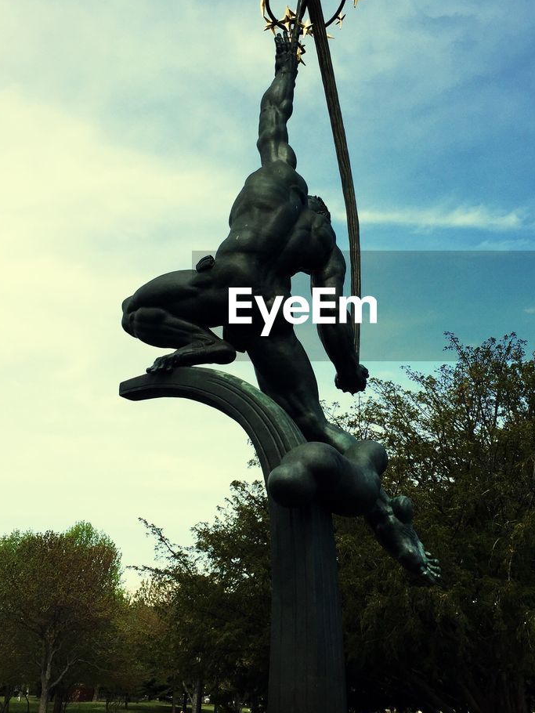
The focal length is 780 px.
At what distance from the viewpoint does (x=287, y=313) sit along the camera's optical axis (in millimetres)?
6166

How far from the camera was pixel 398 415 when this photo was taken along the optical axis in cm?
1943

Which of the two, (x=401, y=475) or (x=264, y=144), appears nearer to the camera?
(x=264, y=144)

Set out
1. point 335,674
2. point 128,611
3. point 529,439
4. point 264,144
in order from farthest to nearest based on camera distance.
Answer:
point 128,611 > point 529,439 > point 264,144 > point 335,674

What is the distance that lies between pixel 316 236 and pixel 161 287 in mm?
1335

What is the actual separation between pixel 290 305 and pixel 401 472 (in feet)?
41.7

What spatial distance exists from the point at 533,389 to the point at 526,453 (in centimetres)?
213

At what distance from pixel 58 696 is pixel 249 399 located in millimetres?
41107

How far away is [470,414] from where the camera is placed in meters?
19.0

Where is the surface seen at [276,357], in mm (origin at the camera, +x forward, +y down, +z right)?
(6205, 7, 70)

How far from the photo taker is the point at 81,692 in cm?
6507

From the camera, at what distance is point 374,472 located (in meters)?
5.70

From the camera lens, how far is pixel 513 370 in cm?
1891

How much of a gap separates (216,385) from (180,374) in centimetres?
32

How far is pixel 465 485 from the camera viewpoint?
57.3 feet

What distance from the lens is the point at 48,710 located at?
50.2 metres

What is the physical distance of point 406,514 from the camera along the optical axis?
6.17 m

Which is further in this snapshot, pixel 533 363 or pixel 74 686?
pixel 74 686

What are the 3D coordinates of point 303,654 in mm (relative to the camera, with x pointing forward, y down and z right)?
(5218, 1934, 239)

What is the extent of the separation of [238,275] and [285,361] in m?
0.79

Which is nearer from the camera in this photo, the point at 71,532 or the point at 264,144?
the point at 264,144

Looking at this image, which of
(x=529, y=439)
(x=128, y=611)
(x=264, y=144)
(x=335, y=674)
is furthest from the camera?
(x=128, y=611)

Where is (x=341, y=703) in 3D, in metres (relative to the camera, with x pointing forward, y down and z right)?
(5.26, 2.27, 0.49)
